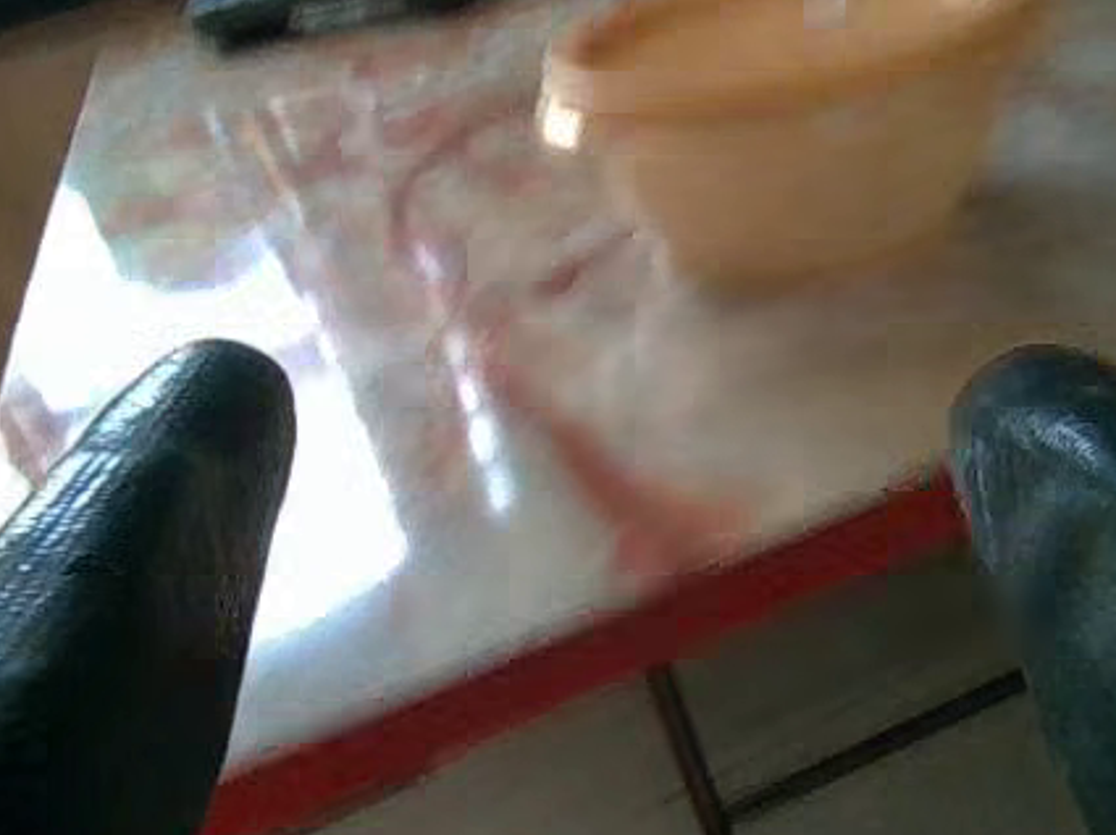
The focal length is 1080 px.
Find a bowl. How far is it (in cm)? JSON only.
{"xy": [789, 103], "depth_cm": 23.7}
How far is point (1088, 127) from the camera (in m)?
0.34
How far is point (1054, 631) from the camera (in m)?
0.08
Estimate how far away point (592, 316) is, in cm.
28.8
